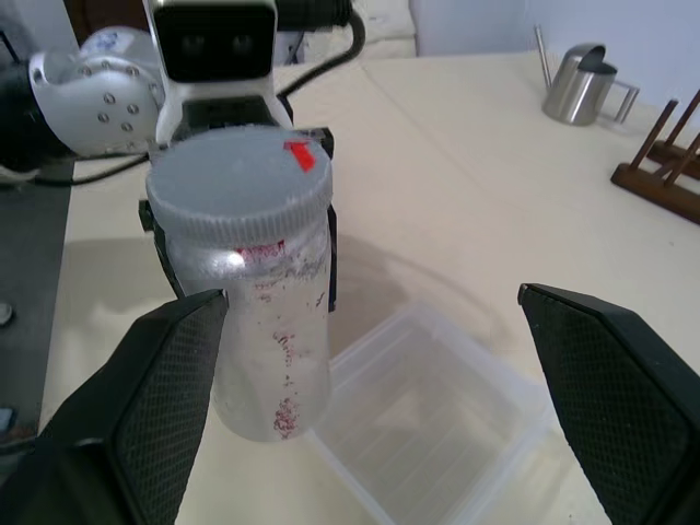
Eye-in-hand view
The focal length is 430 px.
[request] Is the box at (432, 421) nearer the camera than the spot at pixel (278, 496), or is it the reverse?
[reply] spot at pixel (278, 496)
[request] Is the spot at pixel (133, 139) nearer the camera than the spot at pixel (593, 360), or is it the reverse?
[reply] spot at pixel (593, 360)
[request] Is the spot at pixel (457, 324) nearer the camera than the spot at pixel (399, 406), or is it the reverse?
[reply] spot at pixel (399, 406)
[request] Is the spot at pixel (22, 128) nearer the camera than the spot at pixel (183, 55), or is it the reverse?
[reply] spot at pixel (183, 55)
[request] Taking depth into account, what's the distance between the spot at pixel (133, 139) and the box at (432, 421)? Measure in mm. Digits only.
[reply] 241
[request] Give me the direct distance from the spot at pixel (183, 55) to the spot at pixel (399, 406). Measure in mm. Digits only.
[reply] 219
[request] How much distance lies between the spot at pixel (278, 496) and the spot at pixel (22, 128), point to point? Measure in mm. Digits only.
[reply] 238
